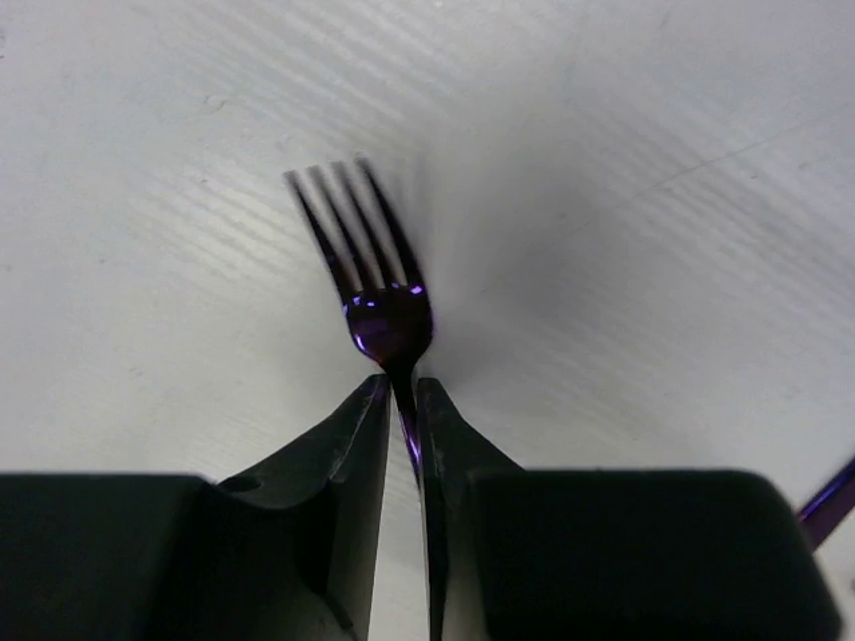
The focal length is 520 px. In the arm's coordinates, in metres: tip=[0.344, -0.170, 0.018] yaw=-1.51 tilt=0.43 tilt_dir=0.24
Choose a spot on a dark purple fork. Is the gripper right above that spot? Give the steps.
Dark purple fork: at (388, 307)
Where the gripper would land: (403, 387)
Error right in the picture ~ -0.003 m
Error up in the picture ~ 0.027 m
Picture right, in the arm's axes = (cos(yaw), sin(yaw)) = (cos(-1.51), sin(-1.51)) = (0.061, -0.998)
Picture up, in the arm's axes = (-sin(yaw), cos(yaw)) = (0.998, 0.061)
Move = error right * picture right + error up * picture up = -0.003 * (0.061, -0.998) + 0.027 * (0.998, 0.061) = (0.027, 0.005) m
New position = tip + move = (0.344, -0.170) + (0.027, 0.005) = (0.371, -0.165) m
Distance to move = sqrt(0.027**2 + 0.005**2) = 0.027 m
Lined up (within 0.02 m)? 0.027 >= 0.02, so no
